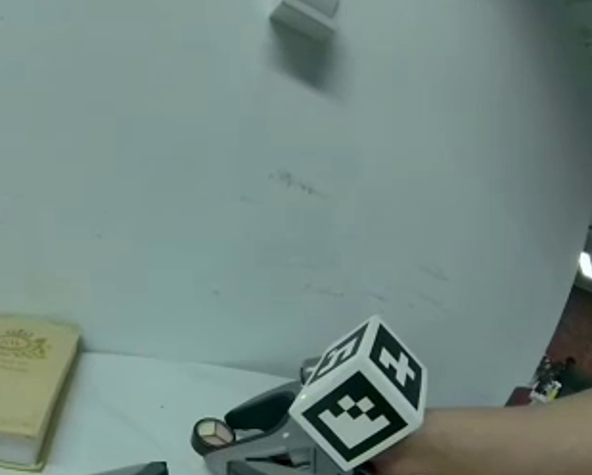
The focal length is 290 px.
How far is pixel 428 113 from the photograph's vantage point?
587mm

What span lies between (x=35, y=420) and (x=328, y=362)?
245 mm

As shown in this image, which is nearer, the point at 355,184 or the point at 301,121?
the point at 301,121

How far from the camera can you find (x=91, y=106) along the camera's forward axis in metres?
0.308

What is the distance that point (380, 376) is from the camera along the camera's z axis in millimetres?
171

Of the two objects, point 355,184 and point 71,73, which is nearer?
point 71,73

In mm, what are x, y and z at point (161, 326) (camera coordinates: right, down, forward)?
(-197, 128, 383)

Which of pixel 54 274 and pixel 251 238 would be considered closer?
pixel 54 274

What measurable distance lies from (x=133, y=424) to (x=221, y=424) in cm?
10.3

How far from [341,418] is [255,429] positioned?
0.556ft

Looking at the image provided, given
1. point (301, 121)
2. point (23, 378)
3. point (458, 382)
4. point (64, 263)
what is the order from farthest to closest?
point (458, 382)
point (301, 121)
point (64, 263)
point (23, 378)

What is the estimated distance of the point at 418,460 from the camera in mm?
186

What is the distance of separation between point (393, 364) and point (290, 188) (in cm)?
32.1

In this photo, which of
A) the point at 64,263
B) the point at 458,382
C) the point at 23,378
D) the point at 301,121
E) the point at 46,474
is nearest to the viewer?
the point at 46,474

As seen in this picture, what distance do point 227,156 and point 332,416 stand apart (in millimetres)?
350

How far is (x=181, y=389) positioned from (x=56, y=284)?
0.763 feet

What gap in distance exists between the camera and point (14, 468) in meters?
0.107

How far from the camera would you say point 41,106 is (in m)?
0.274

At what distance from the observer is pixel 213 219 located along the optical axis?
40.6 cm

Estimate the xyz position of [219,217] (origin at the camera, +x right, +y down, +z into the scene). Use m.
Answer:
(-0.106, -0.031, 0.411)

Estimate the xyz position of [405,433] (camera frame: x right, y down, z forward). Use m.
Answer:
(0.080, 0.120, 0.164)

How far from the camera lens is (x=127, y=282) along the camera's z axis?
35.2 cm

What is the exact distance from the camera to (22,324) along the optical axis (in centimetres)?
25.1
